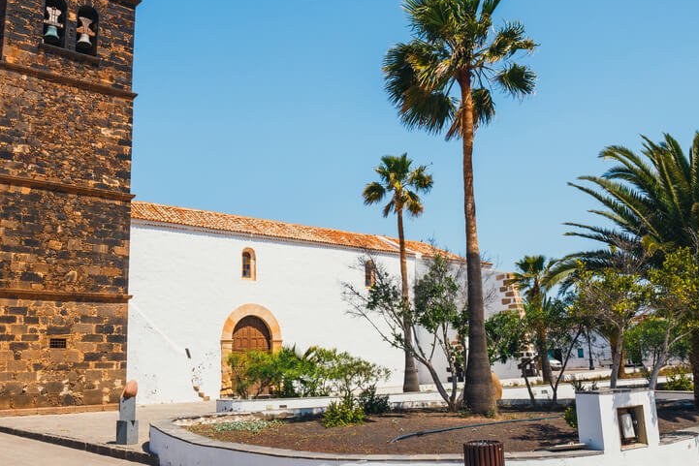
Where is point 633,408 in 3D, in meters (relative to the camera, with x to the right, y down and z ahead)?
(3.71, 2.29, 8.27)

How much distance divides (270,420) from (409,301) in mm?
4051

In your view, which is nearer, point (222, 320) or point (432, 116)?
point (432, 116)

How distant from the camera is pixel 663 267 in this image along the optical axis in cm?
1144

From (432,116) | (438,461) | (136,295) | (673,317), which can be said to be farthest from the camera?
(136,295)

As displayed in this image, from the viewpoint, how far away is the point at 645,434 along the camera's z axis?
26.8ft

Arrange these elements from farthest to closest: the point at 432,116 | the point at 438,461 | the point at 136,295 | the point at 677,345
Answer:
1. the point at 677,345
2. the point at 136,295
3. the point at 432,116
4. the point at 438,461

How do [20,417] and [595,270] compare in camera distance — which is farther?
[20,417]

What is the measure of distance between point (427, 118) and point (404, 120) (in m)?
0.51

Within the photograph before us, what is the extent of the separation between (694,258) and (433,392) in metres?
10.5

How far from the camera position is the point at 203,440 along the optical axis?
8.82m

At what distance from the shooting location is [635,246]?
13.5m

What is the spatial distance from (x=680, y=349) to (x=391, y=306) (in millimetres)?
18679

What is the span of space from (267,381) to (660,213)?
12.2 m

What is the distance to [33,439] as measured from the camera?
12.1 metres

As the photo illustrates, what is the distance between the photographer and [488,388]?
11532mm

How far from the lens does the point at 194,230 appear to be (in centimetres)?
2228

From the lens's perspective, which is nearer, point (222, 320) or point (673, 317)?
point (673, 317)

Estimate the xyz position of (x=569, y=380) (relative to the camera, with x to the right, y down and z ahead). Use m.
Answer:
(8.66, 5.80, 24.77)

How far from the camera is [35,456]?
999 cm

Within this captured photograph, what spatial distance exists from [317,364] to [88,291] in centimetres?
715

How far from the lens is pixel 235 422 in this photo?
1125cm

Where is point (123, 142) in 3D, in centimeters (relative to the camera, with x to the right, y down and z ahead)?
(-683, -272, 1832)
